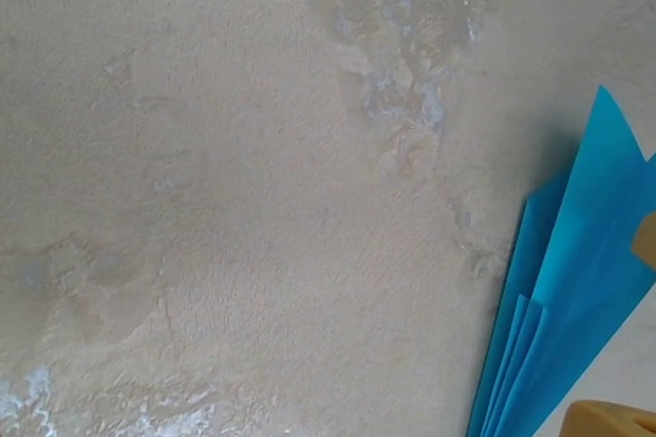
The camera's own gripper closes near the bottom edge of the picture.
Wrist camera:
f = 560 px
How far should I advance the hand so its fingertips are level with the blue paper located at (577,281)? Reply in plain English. The forward distance from the fingertips along the gripper's axis to the blue paper located at (577,281) is 14.3cm.
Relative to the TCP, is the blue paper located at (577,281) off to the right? Yes.
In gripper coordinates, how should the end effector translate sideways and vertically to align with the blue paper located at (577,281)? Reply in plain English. The sideways and vertical offset from the gripper's axis to the blue paper located at (577,281) is 13.5cm to the right and 5.8cm down.
